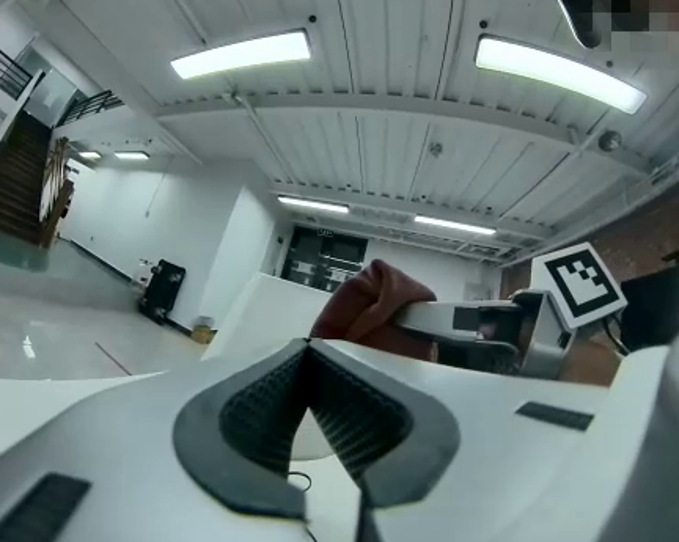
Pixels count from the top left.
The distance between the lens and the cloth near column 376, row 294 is twenty-one centimetres.
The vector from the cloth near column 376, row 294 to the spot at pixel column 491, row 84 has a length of two hundred eighteen centimetres.
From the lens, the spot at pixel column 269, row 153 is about three hundred two centimetres away.
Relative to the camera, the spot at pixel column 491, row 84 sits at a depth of one hundred thirty-six centimetres.
